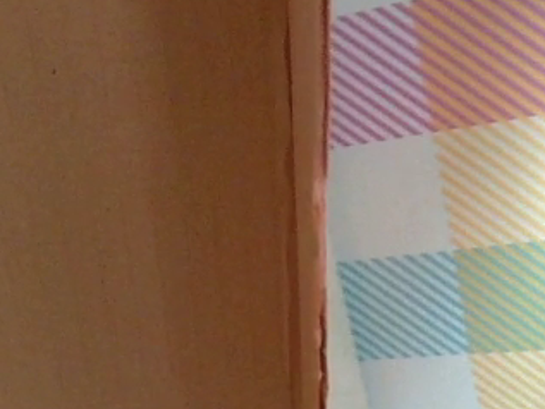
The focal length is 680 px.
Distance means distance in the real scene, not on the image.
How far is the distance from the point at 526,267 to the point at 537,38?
156mm

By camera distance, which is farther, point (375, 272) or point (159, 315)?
point (375, 272)

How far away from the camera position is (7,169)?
11.1 cm

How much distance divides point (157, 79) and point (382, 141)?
0.37 meters

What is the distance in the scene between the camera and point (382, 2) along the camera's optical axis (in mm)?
439

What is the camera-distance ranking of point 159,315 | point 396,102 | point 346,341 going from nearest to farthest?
point 159,315 < point 396,102 < point 346,341

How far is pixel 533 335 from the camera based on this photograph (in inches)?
19.01

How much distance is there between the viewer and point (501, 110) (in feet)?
1.44

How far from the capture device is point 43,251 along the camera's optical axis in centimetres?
11.2

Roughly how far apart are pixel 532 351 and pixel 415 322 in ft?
0.29

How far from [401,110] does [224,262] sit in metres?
0.37

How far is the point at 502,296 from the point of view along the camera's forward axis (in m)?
0.48

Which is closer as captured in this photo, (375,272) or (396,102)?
(396,102)

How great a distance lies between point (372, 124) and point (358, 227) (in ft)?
0.26

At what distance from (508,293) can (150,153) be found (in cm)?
42.0

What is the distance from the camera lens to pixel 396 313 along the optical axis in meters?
0.51

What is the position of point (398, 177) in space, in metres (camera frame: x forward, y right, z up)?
(0.475, 0.089, 0.018)

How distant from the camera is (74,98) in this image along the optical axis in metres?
0.11

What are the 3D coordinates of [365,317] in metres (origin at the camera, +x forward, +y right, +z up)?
(0.520, 0.073, -0.088)

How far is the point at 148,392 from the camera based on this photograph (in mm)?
114

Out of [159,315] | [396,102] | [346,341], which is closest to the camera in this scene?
[159,315]

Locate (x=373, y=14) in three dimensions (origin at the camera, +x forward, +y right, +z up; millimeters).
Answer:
(444, 66, 122)

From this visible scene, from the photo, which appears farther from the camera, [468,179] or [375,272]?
[375,272]
